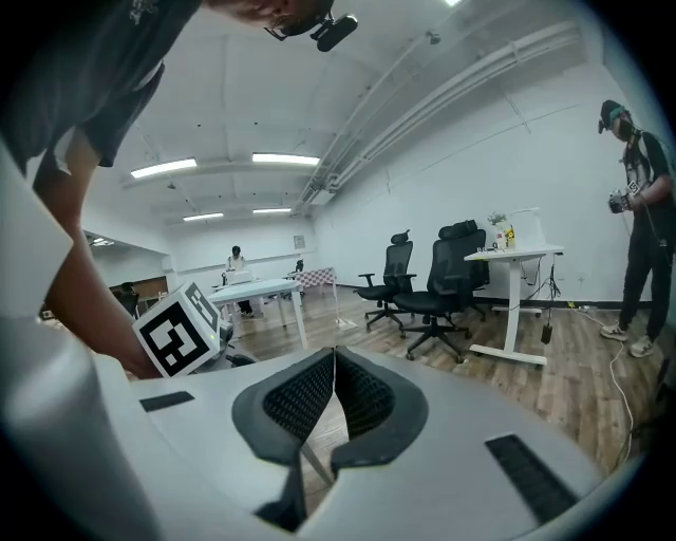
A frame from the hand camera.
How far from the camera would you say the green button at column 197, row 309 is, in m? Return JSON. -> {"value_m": null}
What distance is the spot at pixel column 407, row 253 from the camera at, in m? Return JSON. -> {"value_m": 1.80}
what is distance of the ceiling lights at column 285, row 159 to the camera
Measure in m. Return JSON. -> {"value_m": 2.38}
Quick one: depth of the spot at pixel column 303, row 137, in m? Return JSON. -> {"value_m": 2.72}
